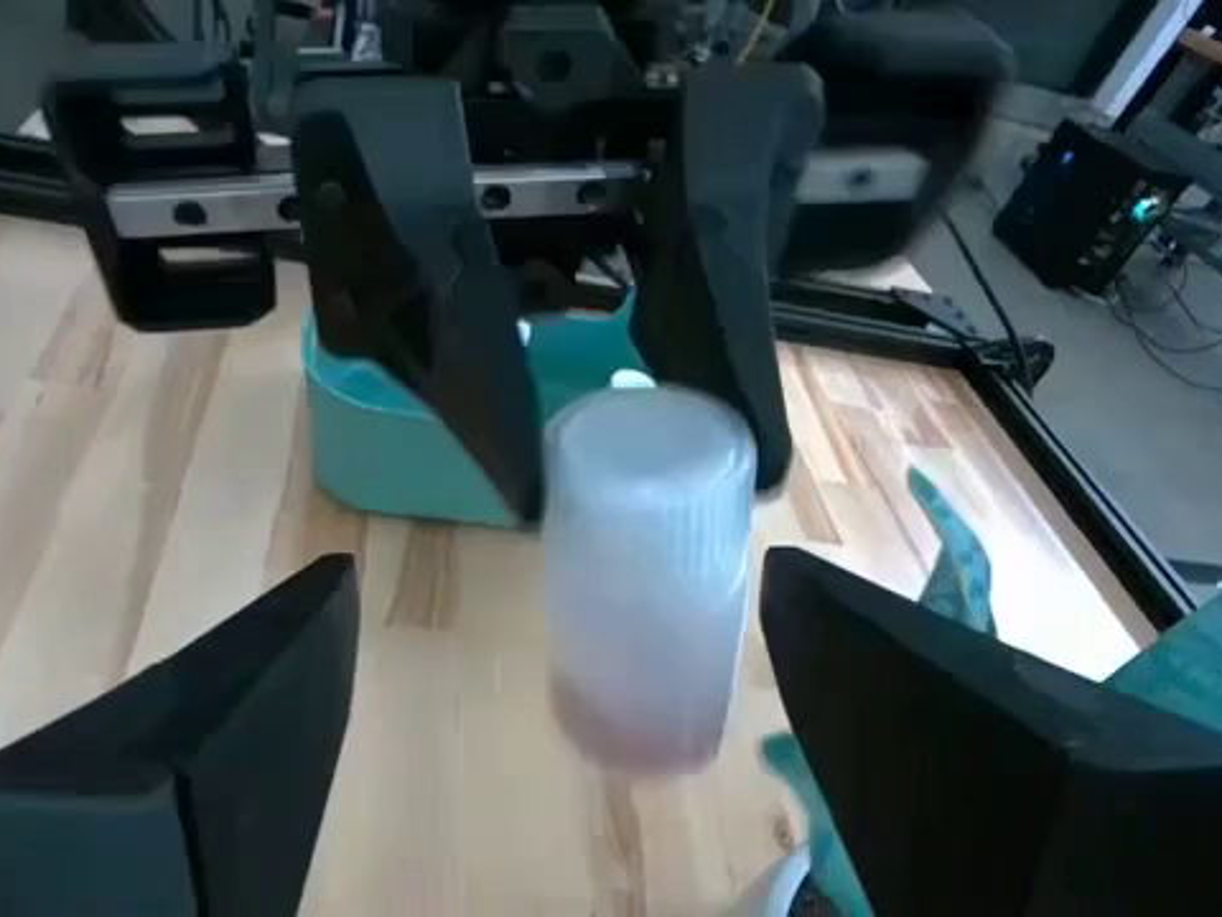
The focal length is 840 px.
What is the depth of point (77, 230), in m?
0.524
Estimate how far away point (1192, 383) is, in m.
2.675
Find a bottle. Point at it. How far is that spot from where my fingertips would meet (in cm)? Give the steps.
Where the fingertips would meet: at (580, 595), depth ≈ 10.9 cm
Bottle: at (655, 584), depth ≈ 11.2 cm
Forward = object depth - fingertip depth = 11.2 - 10.9 = 0.3 cm
Right of the fingertips ≈ 1.0 cm
Down from the fingertips ≈ -0.1 cm
Total distance = sqrt(forward^2 + right^2 + down^2) = sqrt(0.3^2 + 1.0^2 + (-0.1)^2) = 1.0 cm
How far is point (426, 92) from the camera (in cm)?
14.0
